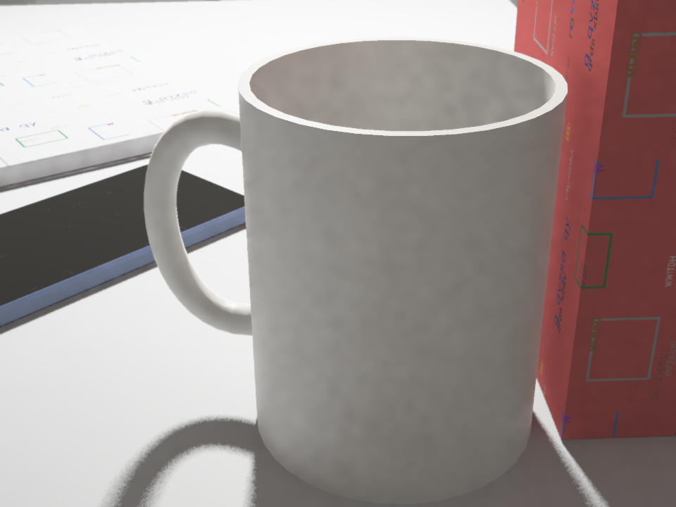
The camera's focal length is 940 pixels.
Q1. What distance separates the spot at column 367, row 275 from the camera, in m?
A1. 0.228

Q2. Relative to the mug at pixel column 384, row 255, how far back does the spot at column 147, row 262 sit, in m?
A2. 0.158

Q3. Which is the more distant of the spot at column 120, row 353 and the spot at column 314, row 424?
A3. spot at column 120, row 353

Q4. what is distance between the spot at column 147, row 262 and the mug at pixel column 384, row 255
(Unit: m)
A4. 0.181

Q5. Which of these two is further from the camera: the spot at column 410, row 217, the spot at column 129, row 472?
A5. spot at column 129, row 472

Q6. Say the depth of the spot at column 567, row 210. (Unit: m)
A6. 0.270

